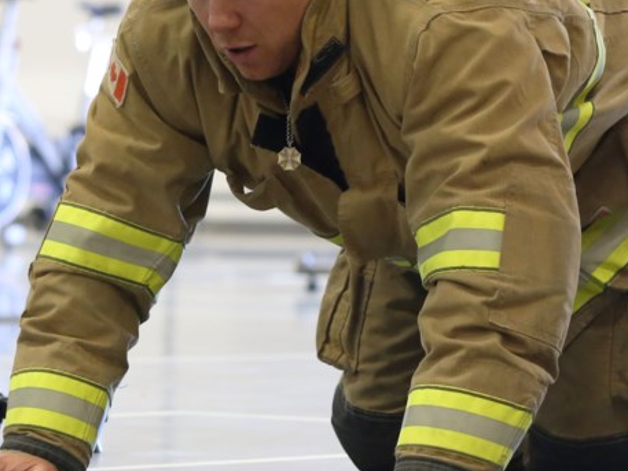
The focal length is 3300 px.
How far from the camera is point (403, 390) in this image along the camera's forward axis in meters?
4.66

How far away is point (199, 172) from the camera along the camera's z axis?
426 centimetres

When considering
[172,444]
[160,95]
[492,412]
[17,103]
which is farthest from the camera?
[17,103]

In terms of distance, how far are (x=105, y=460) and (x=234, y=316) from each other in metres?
5.48

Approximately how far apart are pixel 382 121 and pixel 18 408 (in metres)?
0.61

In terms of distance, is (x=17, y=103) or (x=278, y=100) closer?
(x=278, y=100)

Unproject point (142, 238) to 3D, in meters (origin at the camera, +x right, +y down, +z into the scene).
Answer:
(-0.22, 0.00, 4.18)

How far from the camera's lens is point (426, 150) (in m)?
3.66

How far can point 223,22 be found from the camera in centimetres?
368

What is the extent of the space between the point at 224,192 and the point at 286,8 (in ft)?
64.5

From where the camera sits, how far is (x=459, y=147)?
3.61 metres

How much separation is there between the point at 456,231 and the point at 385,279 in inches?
43.8

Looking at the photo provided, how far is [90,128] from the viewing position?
4.23m

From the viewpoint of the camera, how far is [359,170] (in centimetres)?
397

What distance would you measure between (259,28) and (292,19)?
0.18 feet

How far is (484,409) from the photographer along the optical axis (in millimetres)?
3517

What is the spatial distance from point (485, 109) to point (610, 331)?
2.87 feet

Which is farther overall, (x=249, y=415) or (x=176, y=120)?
(x=249, y=415)

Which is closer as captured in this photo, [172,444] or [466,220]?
[466,220]

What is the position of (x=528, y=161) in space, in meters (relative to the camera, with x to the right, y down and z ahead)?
(0.23, -0.08, 3.60)

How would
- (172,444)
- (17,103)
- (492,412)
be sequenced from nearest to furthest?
(492,412), (172,444), (17,103)

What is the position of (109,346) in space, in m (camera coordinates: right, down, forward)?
(-0.26, 0.14, 4.17)

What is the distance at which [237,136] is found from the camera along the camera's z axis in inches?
161
